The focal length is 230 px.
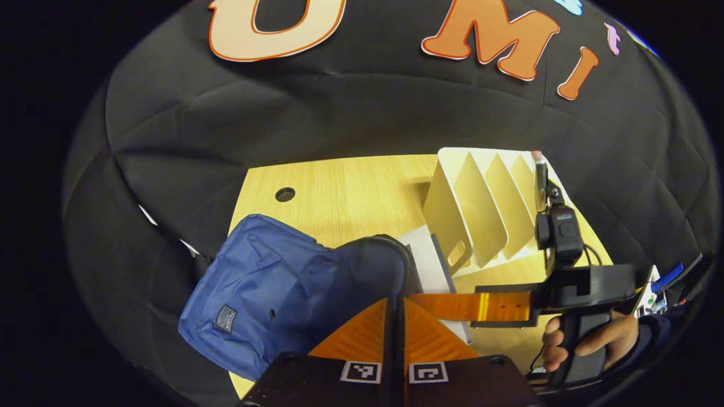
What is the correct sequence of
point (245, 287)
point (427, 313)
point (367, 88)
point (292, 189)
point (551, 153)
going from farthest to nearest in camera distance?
1. point (551, 153)
2. point (292, 189)
3. point (367, 88)
4. point (245, 287)
5. point (427, 313)

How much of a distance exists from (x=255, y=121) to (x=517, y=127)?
83.8cm

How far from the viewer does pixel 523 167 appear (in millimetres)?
461

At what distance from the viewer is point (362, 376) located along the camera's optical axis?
2.18 inches

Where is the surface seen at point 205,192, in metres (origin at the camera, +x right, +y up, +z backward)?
(-0.515, 0.045, -0.589)

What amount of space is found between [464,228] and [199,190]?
29.25 inches

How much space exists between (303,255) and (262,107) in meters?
0.403

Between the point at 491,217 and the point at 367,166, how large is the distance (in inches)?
16.21

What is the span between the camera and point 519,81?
0.423 metres

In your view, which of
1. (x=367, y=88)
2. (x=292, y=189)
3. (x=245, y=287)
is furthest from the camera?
(x=292, y=189)

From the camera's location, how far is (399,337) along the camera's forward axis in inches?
3.58

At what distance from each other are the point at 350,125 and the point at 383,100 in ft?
0.388

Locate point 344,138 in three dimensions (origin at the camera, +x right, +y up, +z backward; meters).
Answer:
(-0.054, 0.210, -0.603)

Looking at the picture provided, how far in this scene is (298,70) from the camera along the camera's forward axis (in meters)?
0.387

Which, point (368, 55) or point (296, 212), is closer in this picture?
point (368, 55)

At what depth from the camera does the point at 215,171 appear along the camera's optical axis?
569mm

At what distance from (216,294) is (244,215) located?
0.315 m

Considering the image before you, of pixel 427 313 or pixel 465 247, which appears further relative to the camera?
pixel 465 247

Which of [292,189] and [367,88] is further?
[292,189]

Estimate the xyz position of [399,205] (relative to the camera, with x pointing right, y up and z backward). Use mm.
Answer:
(98, -5, -579)

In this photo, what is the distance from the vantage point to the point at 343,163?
0.689 meters

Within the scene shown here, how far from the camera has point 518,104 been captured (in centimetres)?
51.1

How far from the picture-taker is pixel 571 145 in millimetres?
724
